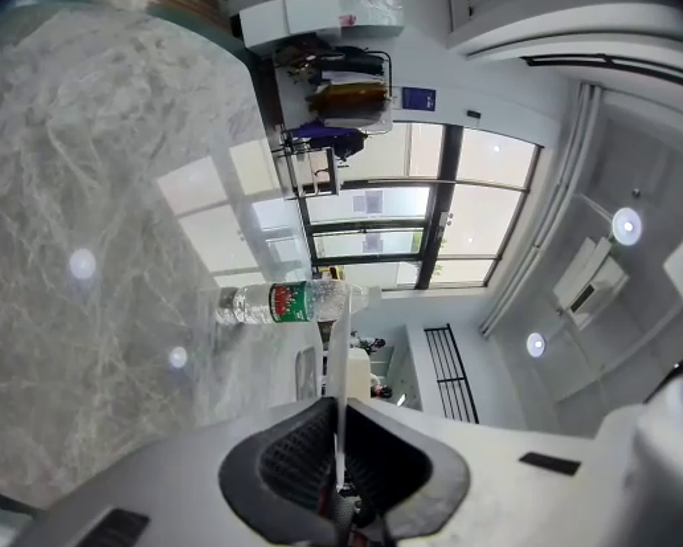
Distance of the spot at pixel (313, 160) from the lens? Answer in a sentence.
From the viewpoint of this photo, the spot at pixel (313, 160) is 3.00m away.

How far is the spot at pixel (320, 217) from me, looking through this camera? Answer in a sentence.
The distance from the camera to the spot at pixel (320, 217) is 3.80m.

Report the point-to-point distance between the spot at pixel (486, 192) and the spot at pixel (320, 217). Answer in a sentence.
Between the spot at pixel (486, 192) and the spot at pixel (320, 217), the distance is 3.24m.

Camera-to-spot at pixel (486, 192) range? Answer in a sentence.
The depth of the spot at pixel (486, 192) is 3.33m.

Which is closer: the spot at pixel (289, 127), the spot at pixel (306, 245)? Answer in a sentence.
Of the spot at pixel (289, 127) and the spot at pixel (306, 245), the shallower in depth is the spot at pixel (289, 127).

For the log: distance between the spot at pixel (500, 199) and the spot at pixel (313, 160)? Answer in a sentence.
From the spot at pixel (500, 199) to the spot at pixel (313, 160) it is 3.64m.

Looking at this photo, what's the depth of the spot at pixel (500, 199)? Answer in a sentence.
The range from the camera to the spot at pixel (500, 199) is 3.38m.

